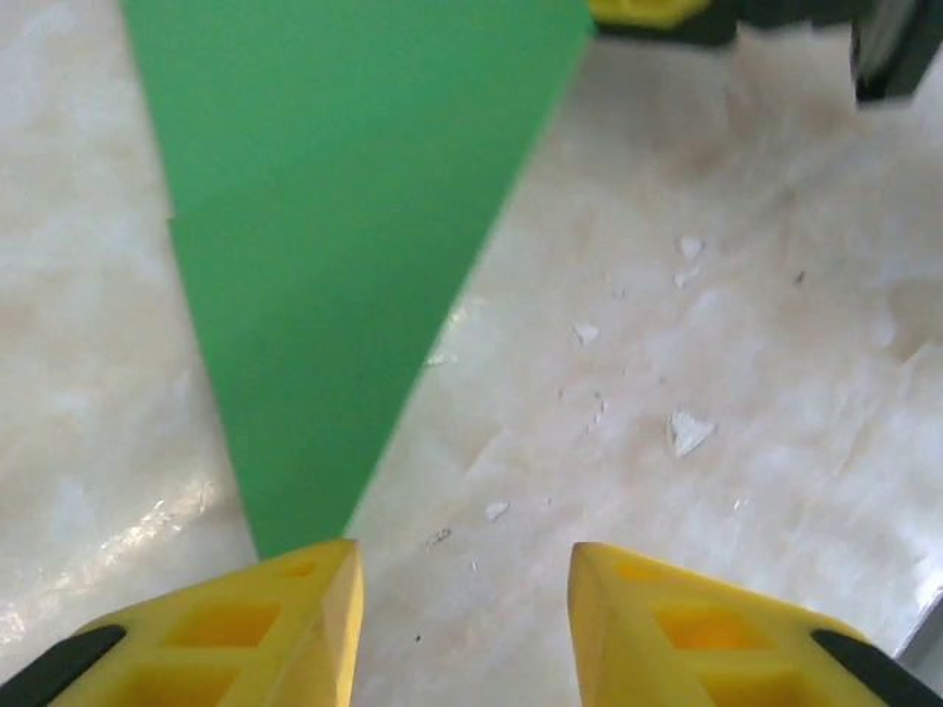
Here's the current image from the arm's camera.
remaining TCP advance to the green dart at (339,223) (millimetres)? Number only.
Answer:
77
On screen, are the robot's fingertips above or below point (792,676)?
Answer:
Above.
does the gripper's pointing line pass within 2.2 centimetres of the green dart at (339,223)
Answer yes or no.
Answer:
No.
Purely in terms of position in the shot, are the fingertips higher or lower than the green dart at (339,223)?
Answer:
Lower.
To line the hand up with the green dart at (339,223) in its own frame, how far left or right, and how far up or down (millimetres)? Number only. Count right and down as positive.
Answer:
[-32, -38]
